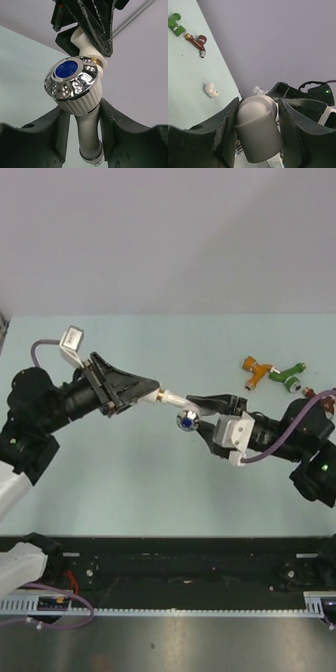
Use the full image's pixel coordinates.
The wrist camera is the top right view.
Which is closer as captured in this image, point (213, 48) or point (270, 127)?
point (270, 127)

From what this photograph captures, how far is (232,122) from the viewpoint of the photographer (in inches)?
4.14

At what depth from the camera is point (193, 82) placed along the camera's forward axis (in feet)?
1.83

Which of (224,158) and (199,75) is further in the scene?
(199,75)

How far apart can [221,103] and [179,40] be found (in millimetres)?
319

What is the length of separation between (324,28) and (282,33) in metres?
0.21

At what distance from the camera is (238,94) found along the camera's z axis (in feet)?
2.75

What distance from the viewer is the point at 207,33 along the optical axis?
74.3 centimetres

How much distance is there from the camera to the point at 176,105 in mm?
461

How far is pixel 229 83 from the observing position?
784mm

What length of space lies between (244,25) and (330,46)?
1.595ft

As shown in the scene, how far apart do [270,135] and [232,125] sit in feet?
0.10

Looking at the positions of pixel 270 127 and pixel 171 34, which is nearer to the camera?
pixel 270 127

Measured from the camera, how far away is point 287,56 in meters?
0.76

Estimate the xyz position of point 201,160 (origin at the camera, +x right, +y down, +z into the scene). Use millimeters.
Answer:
(-22, 34, 61)

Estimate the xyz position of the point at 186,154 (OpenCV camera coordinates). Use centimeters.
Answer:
(-2.3, 2.5, 4.9)

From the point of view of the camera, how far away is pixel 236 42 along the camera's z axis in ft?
2.69
